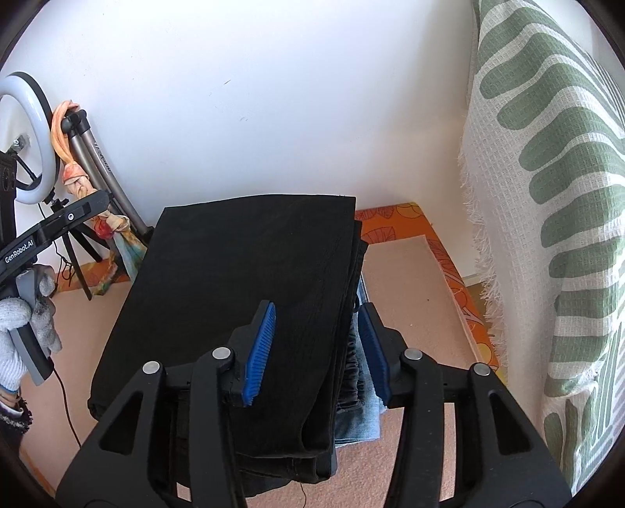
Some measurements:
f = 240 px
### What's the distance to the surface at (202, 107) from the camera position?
240 millimeters

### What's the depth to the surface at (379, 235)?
350 millimeters

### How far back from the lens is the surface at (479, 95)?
171 millimeters

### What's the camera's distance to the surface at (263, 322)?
92 millimeters

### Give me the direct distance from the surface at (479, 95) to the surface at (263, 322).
284 millimeters

